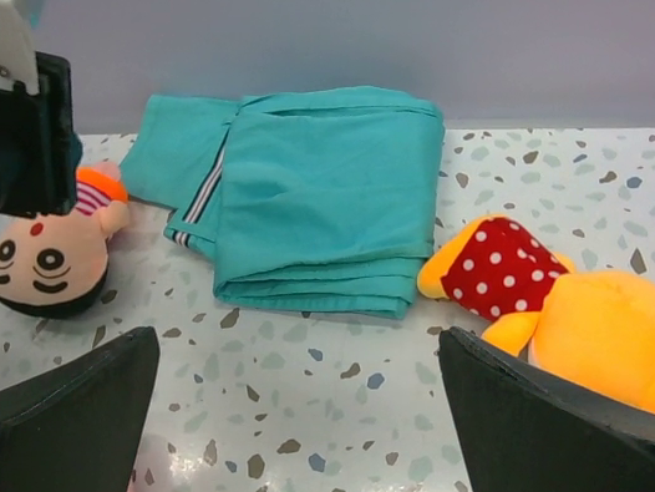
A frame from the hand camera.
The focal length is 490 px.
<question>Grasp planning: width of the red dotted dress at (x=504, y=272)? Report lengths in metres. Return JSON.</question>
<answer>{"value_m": 0.07}</answer>
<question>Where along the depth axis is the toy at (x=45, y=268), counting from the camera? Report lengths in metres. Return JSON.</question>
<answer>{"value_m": 0.44}</answer>
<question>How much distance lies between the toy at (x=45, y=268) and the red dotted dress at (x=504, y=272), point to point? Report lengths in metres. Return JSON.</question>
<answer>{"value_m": 0.39}</answer>
